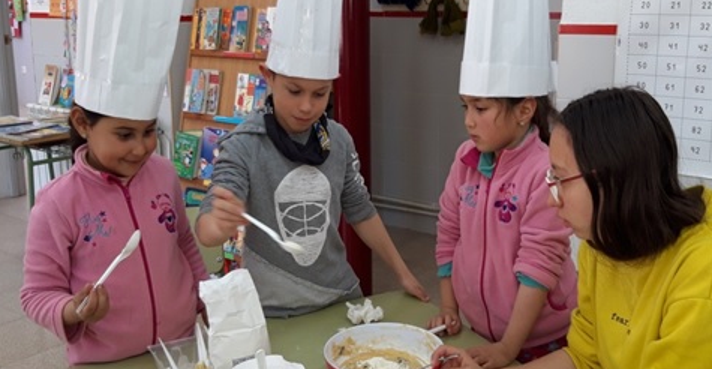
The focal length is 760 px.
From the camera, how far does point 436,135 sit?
4.55 meters

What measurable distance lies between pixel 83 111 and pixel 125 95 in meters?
0.10

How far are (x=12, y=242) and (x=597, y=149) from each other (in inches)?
173

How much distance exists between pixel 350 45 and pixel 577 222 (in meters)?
2.71

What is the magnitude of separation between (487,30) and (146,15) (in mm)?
736

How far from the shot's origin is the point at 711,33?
190cm

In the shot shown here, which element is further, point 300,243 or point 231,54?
point 231,54

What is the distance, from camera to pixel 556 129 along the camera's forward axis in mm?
1162

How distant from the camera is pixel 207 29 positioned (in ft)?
13.0

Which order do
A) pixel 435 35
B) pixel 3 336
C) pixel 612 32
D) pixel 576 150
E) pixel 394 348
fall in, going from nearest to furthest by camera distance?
pixel 576 150, pixel 394 348, pixel 612 32, pixel 3 336, pixel 435 35

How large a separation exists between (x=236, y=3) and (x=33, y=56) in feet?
7.77

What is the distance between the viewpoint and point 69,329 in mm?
1363

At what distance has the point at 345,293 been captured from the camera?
170 cm

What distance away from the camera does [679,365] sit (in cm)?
102

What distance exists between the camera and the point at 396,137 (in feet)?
15.7

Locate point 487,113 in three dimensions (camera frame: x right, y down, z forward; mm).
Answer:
(284, -154, 1616)

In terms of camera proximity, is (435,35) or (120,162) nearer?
(120,162)

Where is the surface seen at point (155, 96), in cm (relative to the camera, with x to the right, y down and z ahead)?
(-39, -17, 148)

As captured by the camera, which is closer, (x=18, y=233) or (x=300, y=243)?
(x=300, y=243)

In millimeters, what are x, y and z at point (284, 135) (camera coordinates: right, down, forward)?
(-152, -104, 1613)

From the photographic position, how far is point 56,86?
5119mm

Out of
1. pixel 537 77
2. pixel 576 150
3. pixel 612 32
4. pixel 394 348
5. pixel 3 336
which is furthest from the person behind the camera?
pixel 3 336

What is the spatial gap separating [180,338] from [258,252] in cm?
24
